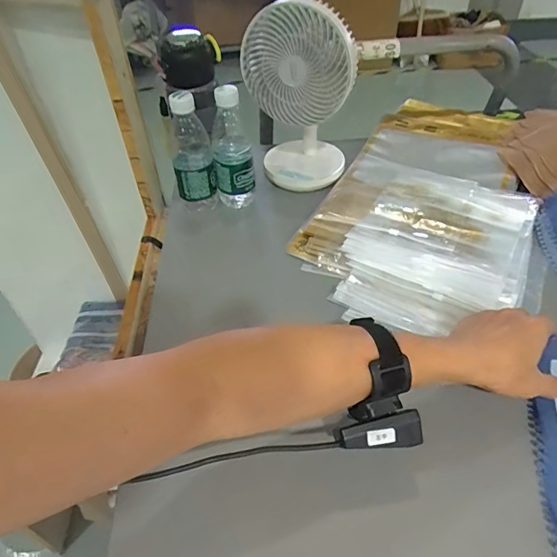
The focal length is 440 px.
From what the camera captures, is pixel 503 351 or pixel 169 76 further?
pixel 169 76

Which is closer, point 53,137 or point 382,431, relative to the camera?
point 382,431

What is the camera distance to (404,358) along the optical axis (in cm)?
35.0

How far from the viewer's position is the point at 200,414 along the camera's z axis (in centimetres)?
28.6

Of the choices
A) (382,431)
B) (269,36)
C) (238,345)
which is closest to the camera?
(238,345)

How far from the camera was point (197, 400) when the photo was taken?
28.6 centimetres

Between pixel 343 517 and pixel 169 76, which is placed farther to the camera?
pixel 169 76

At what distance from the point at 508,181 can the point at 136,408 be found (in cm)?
65.2

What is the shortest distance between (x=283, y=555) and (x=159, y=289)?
0.41m

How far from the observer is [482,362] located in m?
0.38

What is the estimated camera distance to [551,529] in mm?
362

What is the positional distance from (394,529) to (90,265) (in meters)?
0.79

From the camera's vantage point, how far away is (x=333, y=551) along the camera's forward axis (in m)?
0.37

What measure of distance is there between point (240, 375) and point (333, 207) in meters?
0.40

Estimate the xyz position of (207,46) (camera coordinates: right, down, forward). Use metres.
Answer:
(-0.102, -0.334, 0.634)

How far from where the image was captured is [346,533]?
0.37 m

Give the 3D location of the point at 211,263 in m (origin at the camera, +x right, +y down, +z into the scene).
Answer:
(-0.103, -0.023, 0.671)

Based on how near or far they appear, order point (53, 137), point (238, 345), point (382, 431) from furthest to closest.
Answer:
1. point (53, 137)
2. point (382, 431)
3. point (238, 345)

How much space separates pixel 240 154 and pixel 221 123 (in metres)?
0.05

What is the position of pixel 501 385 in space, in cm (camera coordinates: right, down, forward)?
(19.8, 9.5, 39.1)

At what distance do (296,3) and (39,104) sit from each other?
40.9 centimetres

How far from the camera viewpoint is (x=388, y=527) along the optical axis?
373 mm

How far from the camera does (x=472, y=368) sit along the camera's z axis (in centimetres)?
37.2
